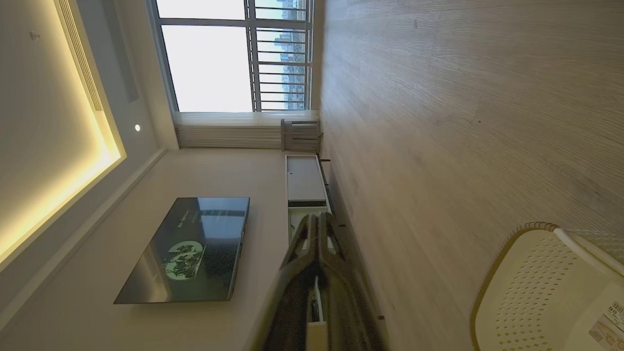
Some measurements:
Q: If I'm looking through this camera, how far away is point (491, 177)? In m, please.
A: It's 0.642m away.
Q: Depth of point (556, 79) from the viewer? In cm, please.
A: Depth: 46.8cm.
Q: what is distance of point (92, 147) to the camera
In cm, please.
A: Somewhere near 310.5cm.
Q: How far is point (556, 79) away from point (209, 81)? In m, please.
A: Approximately 4.617m.
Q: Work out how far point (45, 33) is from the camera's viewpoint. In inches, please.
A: Maybe 104.2in.
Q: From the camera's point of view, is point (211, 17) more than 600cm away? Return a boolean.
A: false
